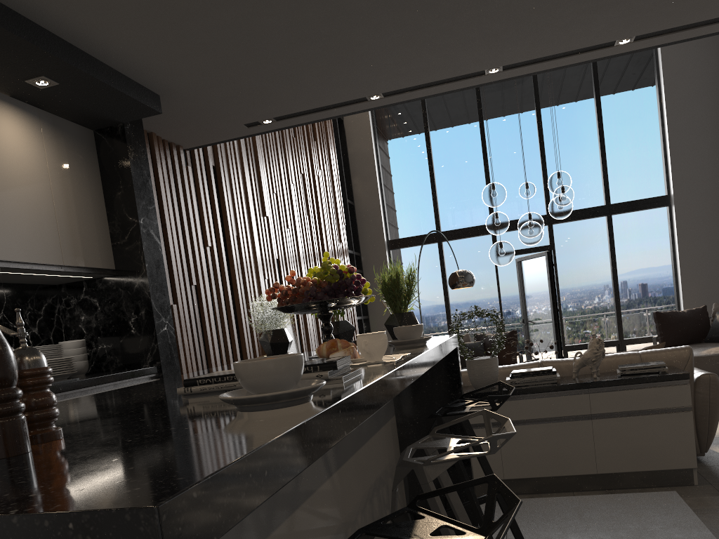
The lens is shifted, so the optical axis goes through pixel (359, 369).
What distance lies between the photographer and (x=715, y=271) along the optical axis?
29.0 ft

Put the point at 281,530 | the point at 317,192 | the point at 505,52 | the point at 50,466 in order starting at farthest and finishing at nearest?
the point at 317,192, the point at 505,52, the point at 281,530, the point at 50,466

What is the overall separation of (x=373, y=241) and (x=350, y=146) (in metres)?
1.56

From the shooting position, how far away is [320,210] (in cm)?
744

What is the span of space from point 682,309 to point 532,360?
565cm

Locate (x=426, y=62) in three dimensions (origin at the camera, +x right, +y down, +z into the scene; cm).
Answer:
(38, -172, 345)

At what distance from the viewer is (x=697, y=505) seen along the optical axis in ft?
10.1

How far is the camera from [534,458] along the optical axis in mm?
3962

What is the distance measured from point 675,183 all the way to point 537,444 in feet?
22.2

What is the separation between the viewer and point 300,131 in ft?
23.2

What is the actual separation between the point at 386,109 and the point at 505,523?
10.2m

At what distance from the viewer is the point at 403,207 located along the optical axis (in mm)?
10091

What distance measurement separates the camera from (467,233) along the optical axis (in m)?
9.78

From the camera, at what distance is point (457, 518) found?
1696mm

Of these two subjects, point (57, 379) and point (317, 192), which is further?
point (317, 192)

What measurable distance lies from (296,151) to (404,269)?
12.3 feet

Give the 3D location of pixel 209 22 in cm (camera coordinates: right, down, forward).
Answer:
(-66, -153, 271)

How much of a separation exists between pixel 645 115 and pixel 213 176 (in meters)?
7.26

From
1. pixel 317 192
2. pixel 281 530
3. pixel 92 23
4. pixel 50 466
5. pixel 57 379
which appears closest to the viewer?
pixel 50 466

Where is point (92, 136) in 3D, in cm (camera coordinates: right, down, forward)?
(-154, -134, 353)

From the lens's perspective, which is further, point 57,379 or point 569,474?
point 569,474

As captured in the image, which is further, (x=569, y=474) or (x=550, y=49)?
(x=569, y=474)

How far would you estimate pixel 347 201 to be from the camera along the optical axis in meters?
9.54
